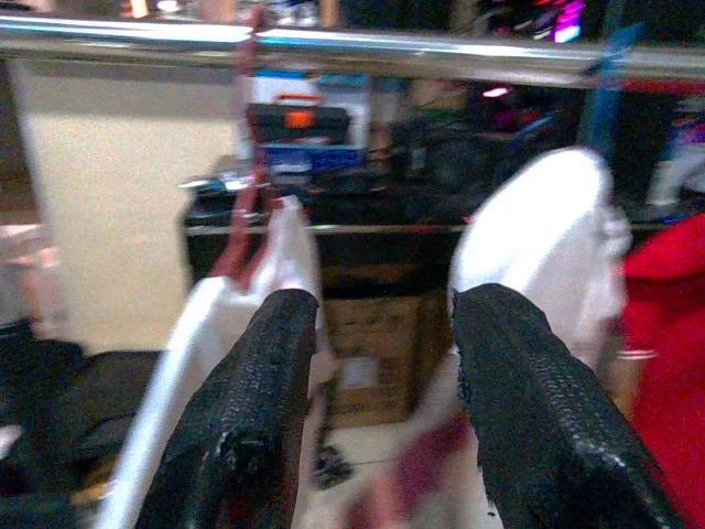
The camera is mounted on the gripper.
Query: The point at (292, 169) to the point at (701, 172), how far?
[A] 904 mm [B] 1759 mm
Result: A
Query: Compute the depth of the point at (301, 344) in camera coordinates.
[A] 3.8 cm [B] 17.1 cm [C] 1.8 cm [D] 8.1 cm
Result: D
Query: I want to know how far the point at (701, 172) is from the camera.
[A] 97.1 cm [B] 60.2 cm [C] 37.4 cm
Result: A
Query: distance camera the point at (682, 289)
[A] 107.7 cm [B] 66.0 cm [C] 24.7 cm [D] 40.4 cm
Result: D
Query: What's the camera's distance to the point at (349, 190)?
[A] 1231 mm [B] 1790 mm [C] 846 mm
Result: C
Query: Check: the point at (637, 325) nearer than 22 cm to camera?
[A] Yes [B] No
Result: B
